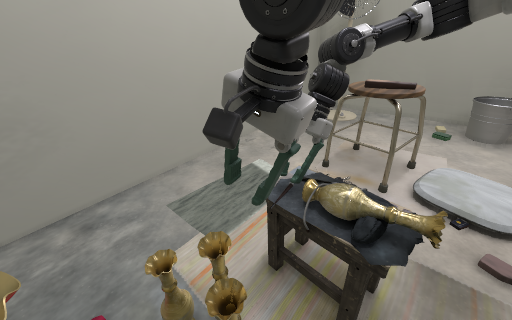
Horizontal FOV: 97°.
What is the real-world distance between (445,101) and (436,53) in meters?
0.384

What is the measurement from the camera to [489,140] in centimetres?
149.2

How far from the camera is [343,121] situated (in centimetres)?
200.9

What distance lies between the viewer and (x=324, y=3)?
0.501 ft

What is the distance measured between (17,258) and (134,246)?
1.392 feet

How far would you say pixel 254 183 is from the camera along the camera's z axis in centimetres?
120.7

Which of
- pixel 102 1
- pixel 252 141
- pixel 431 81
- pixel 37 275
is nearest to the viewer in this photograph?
pixel 37 275

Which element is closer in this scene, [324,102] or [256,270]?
[324,102]

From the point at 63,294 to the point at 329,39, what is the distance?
42.07 inches

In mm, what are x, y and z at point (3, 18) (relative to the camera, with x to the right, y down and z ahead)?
(-829, -465, 742)

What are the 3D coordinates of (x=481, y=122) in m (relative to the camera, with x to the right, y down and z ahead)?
(1.483, -0.247, 1.485)

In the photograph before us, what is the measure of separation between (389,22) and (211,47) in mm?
1075

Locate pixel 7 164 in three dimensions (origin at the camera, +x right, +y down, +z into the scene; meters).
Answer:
(-0.929, 0.017, 0.844)

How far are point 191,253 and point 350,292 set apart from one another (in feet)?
1.788

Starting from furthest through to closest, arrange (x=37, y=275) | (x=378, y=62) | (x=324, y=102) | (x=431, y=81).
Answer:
(x=378, y=62), (x=431, y=81), (x=37, y=275), (x=324, y=102)

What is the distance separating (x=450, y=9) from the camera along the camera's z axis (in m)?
0.513

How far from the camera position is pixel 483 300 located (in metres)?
0.639

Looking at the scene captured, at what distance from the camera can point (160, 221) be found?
3.230 feet

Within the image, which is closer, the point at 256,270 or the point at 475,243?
the point at 256,270

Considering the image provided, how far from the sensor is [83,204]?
1.076m

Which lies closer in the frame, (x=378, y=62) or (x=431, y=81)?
(x=431, y=81)

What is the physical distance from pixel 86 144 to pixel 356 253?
1146mm

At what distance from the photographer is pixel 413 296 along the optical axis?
657 mm
